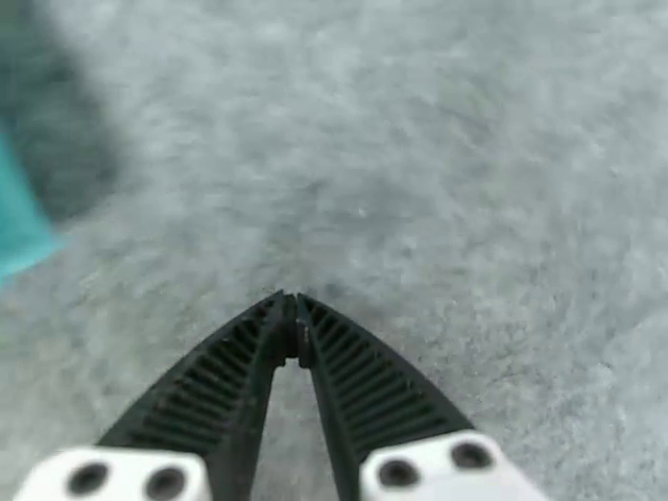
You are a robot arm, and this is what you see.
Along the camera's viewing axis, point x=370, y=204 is 5.2 inches out.
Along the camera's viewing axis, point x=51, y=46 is 4.6 inches out.
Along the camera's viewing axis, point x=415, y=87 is 5.1 inches out.
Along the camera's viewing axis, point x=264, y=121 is 5.0 inches out.
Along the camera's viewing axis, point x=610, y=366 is 6.0 inches out.
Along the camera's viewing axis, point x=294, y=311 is 4.9 inches out.
